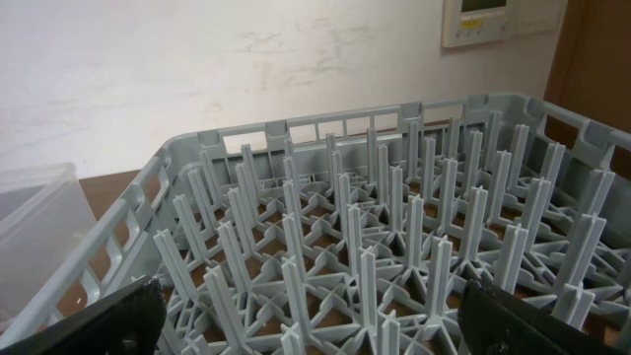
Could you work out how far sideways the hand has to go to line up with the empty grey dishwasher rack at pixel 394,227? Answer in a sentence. To be in line with the empty grey dishwasher rack at pixel 394,227, the fingertips should slide 8.9 centimeters to the right.
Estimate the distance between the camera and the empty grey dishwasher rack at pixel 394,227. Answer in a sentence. The depth of the empty grey dishwasher rack at pixel 394,227 is 35.2 centimeters.
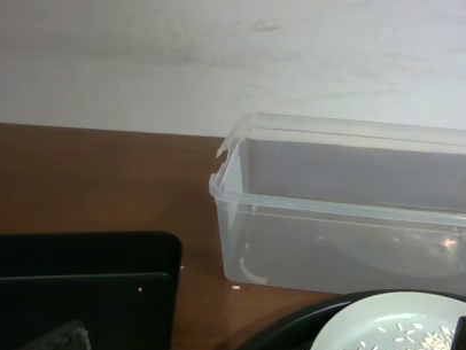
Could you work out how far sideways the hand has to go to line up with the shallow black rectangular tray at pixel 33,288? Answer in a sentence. To be in line with the shallow black rectangular tray at pixel 33,288, the fingertips should slide 20.5 centimeters to the left.
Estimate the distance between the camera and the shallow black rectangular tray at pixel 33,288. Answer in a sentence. The depth of the shallow black rectangular tray at pixel 33,288 is 31.5 centimeters.
